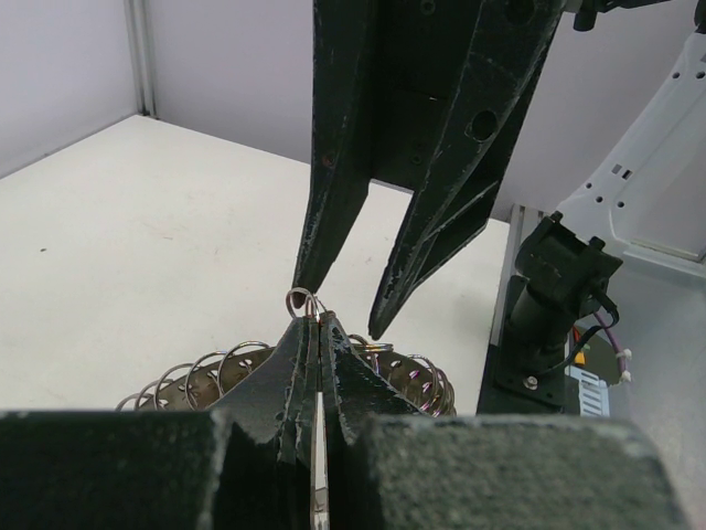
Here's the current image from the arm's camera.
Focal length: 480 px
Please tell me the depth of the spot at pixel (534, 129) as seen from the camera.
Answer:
approx. 73.0 centimetres
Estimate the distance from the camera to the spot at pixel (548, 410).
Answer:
approx. 48.9 centimetres
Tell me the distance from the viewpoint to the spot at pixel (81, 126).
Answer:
approx. 75.5 centimetres
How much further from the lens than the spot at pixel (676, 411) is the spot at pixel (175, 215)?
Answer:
approx. 12.0 centimetres
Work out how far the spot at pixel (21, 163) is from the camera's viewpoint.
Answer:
approx. 66.9 centimetres
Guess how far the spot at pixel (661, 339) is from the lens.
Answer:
approx. 61.1 centimetres
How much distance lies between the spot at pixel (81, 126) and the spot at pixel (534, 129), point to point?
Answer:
approx. 71.5 centimetres
